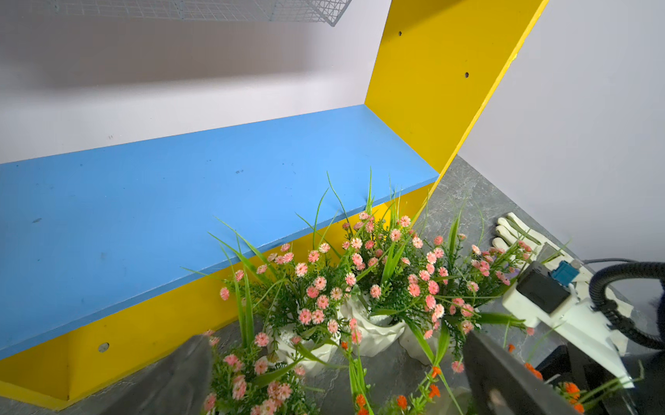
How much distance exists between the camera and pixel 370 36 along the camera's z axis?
618 mm

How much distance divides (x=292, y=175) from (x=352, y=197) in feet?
0.272

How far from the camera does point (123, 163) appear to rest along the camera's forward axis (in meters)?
0.301

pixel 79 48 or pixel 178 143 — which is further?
pixel 79 48

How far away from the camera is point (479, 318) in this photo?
0.250 metres

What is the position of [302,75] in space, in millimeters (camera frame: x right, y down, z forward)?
(-68, -285, 594)

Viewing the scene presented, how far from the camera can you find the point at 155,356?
1.002 feet

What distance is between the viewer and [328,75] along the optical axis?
0.628 meters

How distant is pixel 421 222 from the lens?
52.5 centimetres

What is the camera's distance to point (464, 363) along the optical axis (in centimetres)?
9.7

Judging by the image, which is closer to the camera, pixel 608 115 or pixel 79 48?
pixel 79 48

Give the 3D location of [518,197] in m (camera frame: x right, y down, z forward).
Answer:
(0.447, -0.022, 0.629)

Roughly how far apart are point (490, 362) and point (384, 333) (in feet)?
0.769

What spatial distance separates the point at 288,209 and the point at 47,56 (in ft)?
1.355

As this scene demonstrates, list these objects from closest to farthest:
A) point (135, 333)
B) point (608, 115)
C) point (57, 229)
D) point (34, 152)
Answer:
point (57, 229) < point (135, 333) < point (34, 152) < point (608, 115)

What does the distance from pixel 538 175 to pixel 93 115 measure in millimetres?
883

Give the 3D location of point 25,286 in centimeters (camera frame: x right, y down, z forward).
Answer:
(-24.2, 5.9, 20.6)

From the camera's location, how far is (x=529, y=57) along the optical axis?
1.770 feet

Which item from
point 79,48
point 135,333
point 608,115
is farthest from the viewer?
point 608,115

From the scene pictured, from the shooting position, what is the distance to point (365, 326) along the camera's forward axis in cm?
29.9

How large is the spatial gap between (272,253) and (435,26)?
1.118ft

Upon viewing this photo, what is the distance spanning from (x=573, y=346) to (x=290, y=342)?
24.1 centimetres

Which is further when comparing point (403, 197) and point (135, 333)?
point (403, 197)
